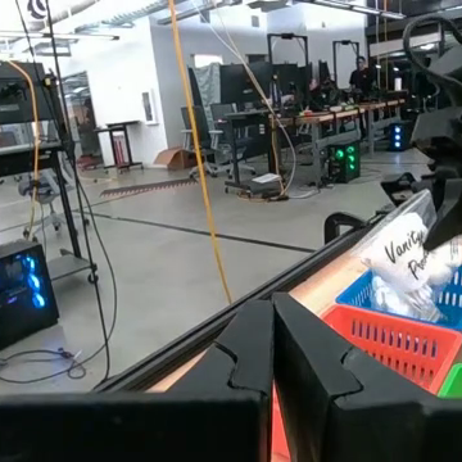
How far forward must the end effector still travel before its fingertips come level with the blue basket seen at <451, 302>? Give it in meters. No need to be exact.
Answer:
0.32 m
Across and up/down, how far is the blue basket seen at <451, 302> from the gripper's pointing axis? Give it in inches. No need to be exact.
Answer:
Right 9 in, down 7 in
